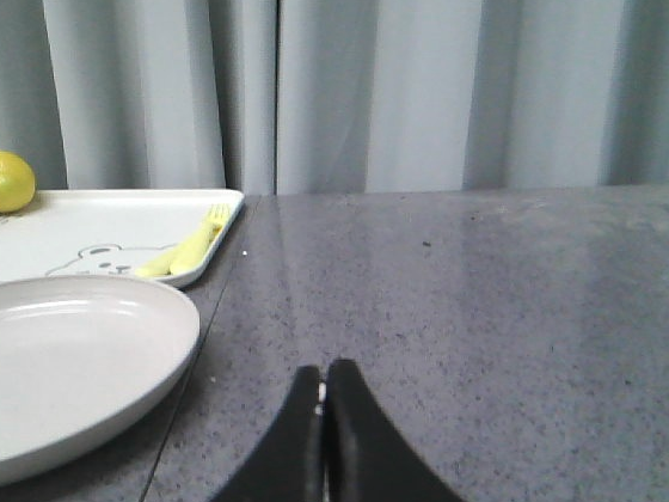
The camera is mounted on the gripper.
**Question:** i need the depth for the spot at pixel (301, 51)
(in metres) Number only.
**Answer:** 0.644

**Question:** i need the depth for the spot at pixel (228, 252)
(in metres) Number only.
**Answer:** 0.521

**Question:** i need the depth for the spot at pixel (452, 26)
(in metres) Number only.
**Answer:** 0.653

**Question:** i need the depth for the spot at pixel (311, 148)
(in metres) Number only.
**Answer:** 0.700

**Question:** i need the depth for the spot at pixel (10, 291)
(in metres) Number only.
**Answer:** 0.396

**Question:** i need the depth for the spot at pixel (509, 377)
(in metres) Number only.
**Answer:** 0.327

